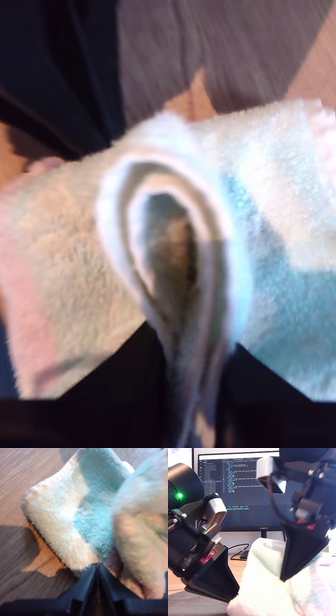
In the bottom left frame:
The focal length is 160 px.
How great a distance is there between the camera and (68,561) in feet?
0.401

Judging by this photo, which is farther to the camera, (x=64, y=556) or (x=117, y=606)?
(x=64, y=556)

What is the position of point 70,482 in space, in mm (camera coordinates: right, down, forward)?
(-12, -42, 137)

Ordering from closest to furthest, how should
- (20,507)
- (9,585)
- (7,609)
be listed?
1. (7,609)
2. (9,585)
3. (20,507)

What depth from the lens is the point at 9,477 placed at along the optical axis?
0.138 metres

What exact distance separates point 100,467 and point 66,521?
0.215 feet

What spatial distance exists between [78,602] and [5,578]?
0.224 feet

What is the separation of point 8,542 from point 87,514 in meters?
0.066

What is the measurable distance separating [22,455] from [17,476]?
0.95 inches

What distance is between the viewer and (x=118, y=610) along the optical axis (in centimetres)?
6.5

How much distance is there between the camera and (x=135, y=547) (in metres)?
0.097

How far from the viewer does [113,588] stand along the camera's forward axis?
88 millimetres

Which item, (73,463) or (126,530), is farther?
(73,463)

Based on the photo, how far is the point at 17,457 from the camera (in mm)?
148

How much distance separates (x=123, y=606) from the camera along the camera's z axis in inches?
2.16

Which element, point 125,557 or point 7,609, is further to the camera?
point 125,557

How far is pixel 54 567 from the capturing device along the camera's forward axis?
0.413 ft

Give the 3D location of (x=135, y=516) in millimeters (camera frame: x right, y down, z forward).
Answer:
(32, -10, 96)

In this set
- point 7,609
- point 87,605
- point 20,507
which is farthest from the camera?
point 20,507

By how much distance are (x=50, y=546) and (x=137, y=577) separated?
69 millimetres

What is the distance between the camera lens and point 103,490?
15.0 centimetres

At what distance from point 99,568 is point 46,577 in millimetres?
41

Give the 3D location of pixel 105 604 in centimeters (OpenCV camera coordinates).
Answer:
(1.3, 4.4, 9.5)
